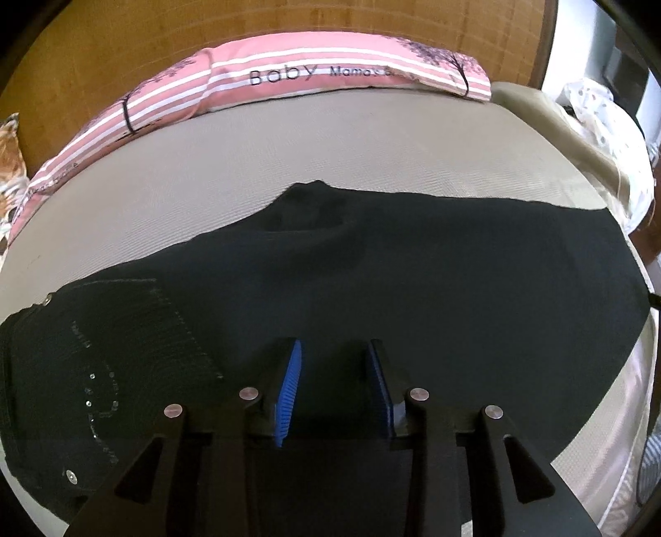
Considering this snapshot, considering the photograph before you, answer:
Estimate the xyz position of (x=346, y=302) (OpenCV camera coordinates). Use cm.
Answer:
(0.8, 1.3, 13.5)

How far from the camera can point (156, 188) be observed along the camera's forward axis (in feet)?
0.651

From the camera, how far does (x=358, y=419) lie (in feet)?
0.352

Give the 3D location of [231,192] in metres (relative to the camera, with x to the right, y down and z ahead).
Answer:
(-0.084, -0.072, 0.192)

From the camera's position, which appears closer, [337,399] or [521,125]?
[337,399]

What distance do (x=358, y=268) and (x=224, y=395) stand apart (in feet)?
0.326

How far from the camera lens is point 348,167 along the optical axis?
0.695 ft

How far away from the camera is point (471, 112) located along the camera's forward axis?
1.095 ft

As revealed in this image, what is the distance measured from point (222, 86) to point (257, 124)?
0.099m

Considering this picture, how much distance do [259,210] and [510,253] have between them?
0.193 meters

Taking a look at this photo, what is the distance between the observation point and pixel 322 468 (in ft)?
0.303

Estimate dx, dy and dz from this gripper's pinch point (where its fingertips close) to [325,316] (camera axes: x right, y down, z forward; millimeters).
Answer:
(-3, -15, 0)

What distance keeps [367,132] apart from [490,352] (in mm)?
246

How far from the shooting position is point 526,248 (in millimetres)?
161

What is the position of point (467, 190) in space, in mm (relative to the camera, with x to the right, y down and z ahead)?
(130, -85, 209)

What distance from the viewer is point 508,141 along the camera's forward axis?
0.293m

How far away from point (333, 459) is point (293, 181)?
0.648 feet

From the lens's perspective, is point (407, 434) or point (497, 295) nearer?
point (407, 434)

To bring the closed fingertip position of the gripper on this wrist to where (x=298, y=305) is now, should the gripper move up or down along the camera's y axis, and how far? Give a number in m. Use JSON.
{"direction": "up", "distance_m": 0.020}

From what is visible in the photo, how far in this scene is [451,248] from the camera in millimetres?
155

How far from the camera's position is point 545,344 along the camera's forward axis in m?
0.123

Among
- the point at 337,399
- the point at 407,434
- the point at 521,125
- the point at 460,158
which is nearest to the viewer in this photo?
the point at 407,434

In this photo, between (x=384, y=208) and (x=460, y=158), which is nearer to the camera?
(x=384, y=208)

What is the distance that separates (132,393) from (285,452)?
0.301 ft

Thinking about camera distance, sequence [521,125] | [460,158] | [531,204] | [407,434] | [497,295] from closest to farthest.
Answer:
1. [407,434]
2. [497,295]
3. [531,204]
4. [460,158]
5. [521,125]

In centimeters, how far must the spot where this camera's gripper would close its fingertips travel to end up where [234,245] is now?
8.0

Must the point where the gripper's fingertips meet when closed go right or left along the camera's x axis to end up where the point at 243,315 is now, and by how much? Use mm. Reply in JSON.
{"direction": "left", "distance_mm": 46}
